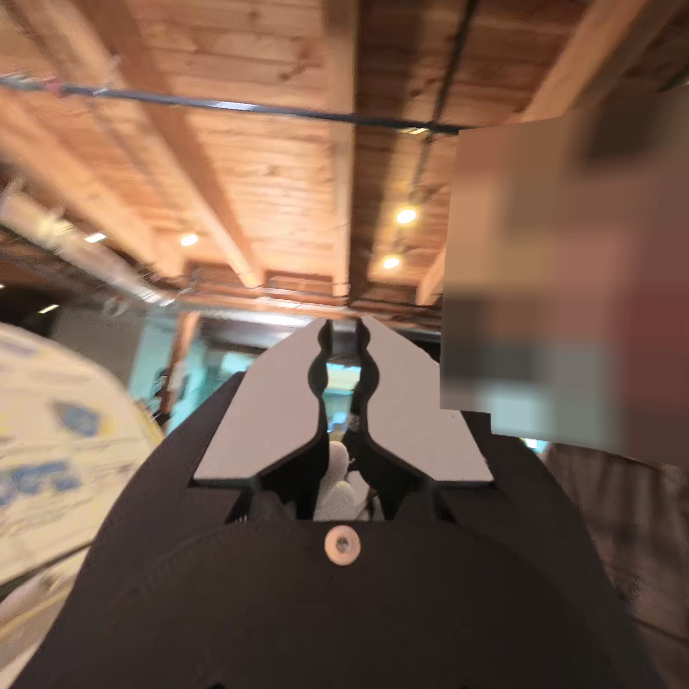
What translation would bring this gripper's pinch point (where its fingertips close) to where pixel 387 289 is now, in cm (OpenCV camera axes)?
(69.0, -87.8, 455.2)

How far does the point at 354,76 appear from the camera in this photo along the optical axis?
161.7 cm

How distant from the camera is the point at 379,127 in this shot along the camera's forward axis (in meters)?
2.079

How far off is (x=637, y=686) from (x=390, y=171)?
2.856 m

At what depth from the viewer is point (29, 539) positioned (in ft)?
0.762

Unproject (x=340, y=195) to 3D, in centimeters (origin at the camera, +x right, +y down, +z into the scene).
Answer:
(-3.2, -116.4, 225.1)

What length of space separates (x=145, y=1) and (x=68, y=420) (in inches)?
93.52

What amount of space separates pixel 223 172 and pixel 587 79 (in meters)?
2.602

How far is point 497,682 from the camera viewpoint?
0.120 ft

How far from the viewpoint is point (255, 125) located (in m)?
2.168

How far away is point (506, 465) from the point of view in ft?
0.215

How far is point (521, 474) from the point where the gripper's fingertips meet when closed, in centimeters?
9.6

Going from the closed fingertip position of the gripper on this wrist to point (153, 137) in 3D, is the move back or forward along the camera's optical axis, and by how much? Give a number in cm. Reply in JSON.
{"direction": "forward", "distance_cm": 178.0}

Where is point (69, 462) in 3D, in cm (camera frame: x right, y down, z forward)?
(-29.4, 12.6, 30.9)

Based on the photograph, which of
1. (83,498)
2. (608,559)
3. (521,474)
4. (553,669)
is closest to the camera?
(553,669)

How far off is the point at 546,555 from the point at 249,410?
71mm

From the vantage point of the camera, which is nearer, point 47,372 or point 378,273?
point 47,372

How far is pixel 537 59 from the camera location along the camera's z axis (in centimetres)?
160.7

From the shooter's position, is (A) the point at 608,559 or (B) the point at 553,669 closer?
(B) the point at 553,669

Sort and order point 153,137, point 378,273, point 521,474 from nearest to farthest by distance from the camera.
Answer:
point 521,474 < point 153,137 < point 378,273

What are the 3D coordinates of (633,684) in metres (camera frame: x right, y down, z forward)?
(0.039, 0.046, 0.039)

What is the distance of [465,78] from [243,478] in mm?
2442

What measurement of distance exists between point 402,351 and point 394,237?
349.3 cm

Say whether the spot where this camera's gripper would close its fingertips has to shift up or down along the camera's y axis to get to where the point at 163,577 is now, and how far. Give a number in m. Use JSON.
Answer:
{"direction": "down", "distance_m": 0.047}

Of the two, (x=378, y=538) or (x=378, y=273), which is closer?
(x=378, y=538)

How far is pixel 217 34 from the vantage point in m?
1.648

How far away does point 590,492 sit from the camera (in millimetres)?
393
